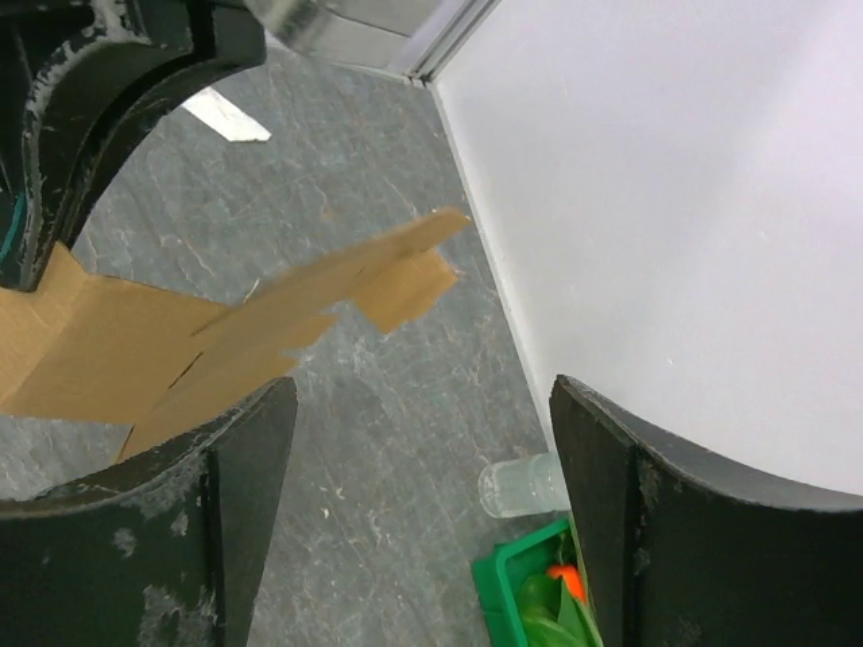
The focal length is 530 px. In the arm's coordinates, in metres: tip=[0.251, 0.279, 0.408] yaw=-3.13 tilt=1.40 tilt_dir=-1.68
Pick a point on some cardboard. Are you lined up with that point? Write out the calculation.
Cardboard: at (103, 349)
Going straight down, the gripper lands at: (143, 528)
Offset right in the image ≈ -0.074 m
Offset up in the image ≈ 0.030 m
Image right, in the arm's axes = (cos(yaw), sin(yaw)) = (cos(-3.13), sin(-3.13)) = (-1.000, -0.012)
Image up, in the arm's axes = (-sin(yaw), cos(yaw)) = (0.012, -1.000)
Move = offset right · image right + offset up · image up = -0.074 · (-1.000, -0.012) + 0.030 · (0.012, -1.000) = (0.074, -0.029) m
Goal = tip + move = (0.251, 0.279) + (0.074, -0.029) = (0.325, 0.250) m
Length of the move = √(0.074² + (-0.029)²) = 0.079 m
Lined up (within 0.02 m)? 0.079 ≥ 0.02, so no
